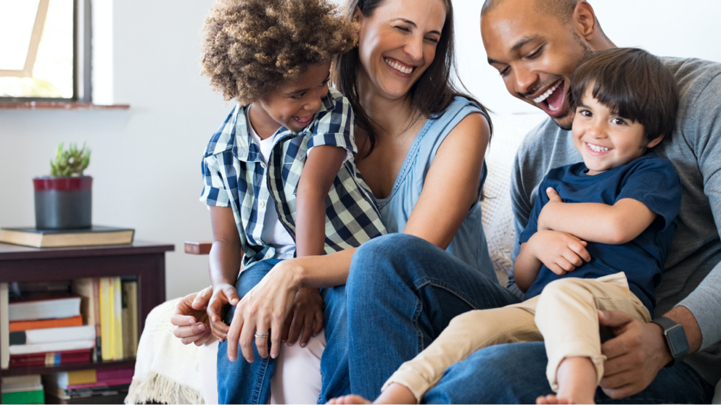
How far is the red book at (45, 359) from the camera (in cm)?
239.5
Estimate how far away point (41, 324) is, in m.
2.38
